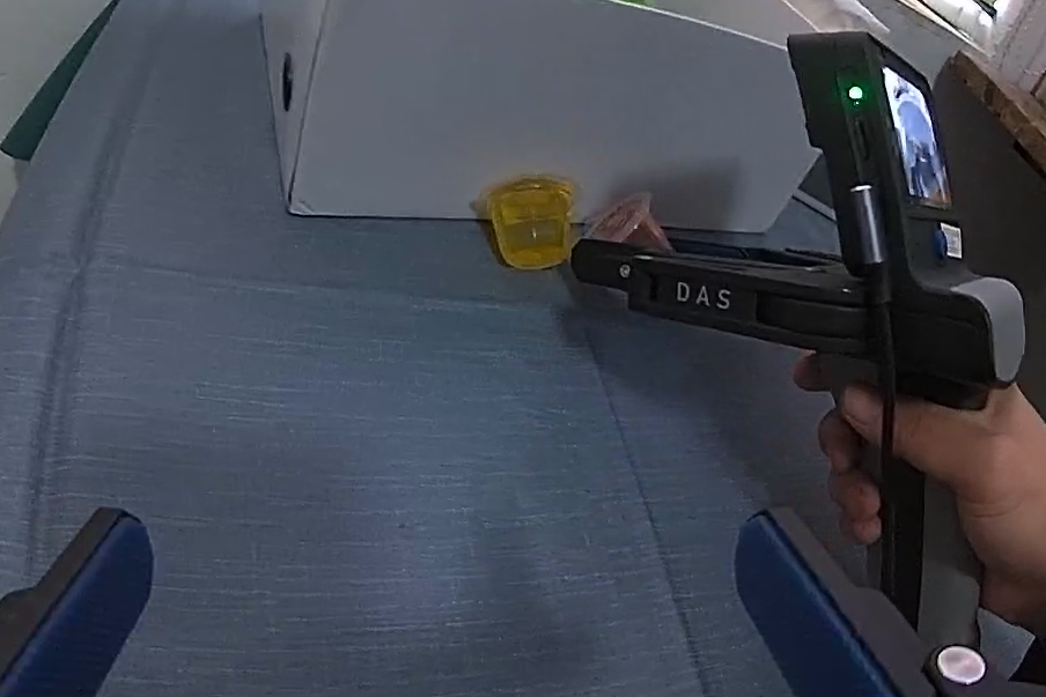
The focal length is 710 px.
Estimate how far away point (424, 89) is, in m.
0.262
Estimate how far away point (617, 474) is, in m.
0.254
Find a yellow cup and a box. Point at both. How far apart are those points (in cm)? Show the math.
Yellow cup: at (532, 225), depth: about 30.4 cm
Box: at (521, 110), depth: about 28.2 cm
Offset across the image: about 4.6 cm
Depth offset = 30.4 - 28.2 = 2.2 cm
Distance = sqrt(offset across the image^2 + depth offset^2) = sqrt(4.6^2 + 2.2^2) = 5.1 cm
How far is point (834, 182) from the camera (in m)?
0.193
